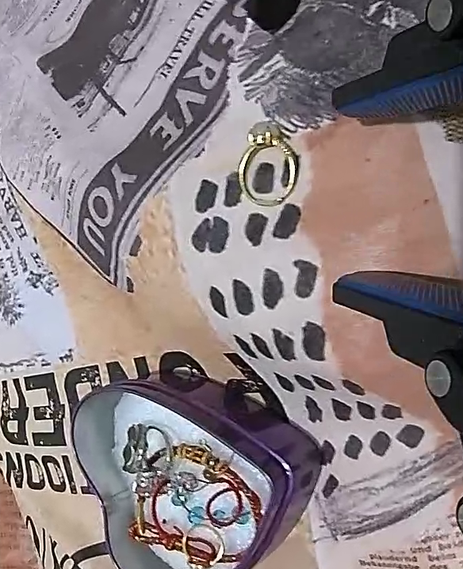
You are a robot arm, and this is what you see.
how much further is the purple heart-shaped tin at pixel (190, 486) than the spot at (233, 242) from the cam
2.7 cm
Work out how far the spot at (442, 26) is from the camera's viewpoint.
6.7 cm
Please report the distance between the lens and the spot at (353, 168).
13.0 cm
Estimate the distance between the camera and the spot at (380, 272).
11.8 cm
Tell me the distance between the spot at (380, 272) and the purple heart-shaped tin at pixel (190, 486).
11.6 cm
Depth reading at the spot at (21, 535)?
38.2 cm
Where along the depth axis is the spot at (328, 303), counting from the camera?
13.5 cm
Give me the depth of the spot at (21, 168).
22.4 cm
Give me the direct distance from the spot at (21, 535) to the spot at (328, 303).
40.6 cm
